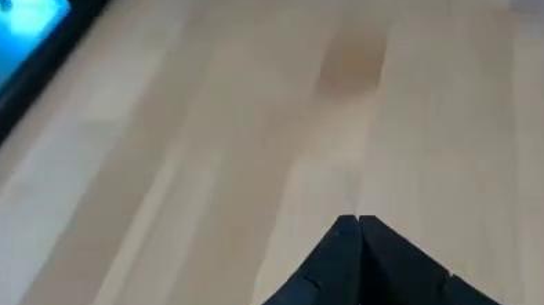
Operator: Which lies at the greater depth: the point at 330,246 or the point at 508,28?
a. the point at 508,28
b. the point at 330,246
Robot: a.
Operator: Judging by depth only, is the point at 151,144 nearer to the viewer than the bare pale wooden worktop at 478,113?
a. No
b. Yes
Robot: a.
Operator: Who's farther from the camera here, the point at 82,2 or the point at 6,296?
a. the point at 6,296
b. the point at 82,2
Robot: b.
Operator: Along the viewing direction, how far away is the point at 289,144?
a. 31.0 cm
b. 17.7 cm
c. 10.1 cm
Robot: a.
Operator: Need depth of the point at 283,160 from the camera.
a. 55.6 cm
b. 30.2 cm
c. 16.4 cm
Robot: b.
